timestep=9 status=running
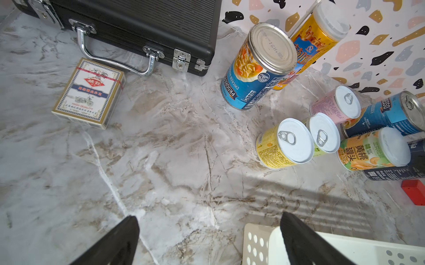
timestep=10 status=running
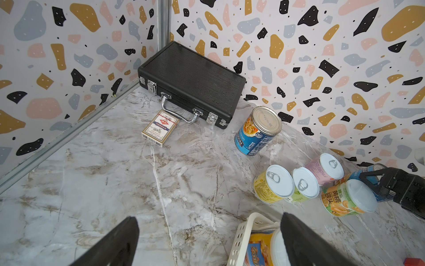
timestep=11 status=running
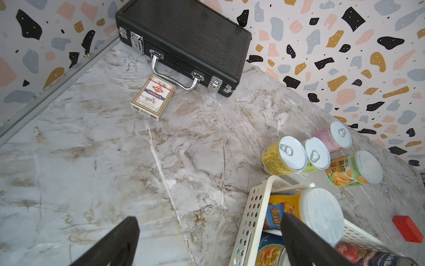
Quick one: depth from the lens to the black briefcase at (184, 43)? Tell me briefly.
About 33.8 centimetres from the camera.
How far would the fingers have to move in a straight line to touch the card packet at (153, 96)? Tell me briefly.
About 28.3 centimetres from the card packet at (153, 96).
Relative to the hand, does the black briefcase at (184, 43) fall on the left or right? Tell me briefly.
Left, that's it.
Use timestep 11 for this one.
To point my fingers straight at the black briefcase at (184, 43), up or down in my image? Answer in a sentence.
Shift up, then it points at the black briefcase at (184, 43).
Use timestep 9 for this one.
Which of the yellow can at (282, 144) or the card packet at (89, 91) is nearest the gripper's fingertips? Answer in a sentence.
The answer is the yellow can.
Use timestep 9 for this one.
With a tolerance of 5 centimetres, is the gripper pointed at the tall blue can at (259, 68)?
No.
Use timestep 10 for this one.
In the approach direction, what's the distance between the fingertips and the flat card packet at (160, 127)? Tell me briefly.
Estimated 29.7 centimetres.
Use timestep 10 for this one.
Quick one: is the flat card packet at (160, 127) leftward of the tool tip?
Yes.
